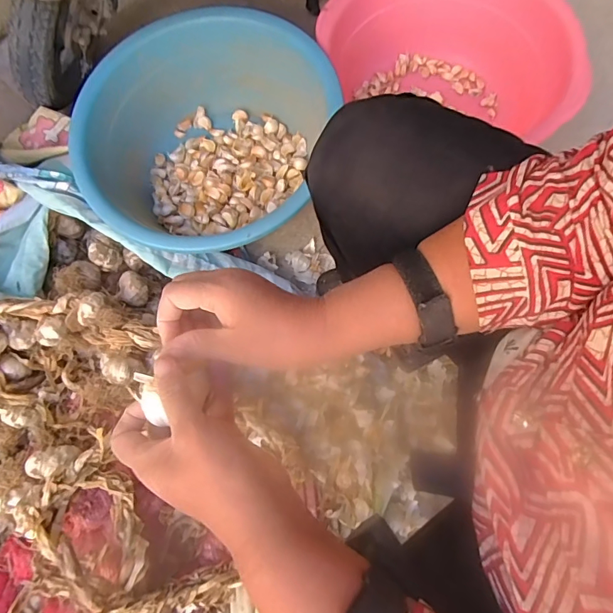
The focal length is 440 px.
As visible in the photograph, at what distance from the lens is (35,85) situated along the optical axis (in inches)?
26.61

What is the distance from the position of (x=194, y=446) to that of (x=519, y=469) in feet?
0.626

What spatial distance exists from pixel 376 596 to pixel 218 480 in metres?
0.105

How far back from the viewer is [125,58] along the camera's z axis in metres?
0.719

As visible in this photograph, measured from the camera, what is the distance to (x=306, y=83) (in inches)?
28.37

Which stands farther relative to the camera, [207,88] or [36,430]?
[207,88]

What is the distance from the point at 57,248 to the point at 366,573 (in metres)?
0.706

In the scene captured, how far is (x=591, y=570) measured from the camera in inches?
8.28

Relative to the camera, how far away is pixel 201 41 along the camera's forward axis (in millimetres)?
728

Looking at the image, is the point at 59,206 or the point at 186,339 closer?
the point at 186,339

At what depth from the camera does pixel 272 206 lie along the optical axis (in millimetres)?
747

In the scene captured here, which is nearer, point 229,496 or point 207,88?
point 229,496

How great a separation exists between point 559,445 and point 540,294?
0.096 metres

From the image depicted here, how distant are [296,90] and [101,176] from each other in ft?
1.186

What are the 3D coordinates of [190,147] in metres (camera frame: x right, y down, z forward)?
(-0.222, -0.303, 0.813)

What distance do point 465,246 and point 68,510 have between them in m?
0.570

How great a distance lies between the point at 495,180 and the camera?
0.314 meters

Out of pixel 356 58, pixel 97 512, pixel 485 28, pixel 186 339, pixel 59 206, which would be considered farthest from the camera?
pixel 356 58

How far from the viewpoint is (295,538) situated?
0.248 metres

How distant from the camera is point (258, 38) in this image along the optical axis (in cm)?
71.8

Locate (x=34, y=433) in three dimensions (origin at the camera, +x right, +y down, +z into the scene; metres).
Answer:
(-0.391, 0.182, 0.616)

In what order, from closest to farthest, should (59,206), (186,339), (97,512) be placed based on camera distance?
(186,339)
(97,512)
(59,206)

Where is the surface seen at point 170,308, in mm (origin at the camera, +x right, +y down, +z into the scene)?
(-97, 1, 306)
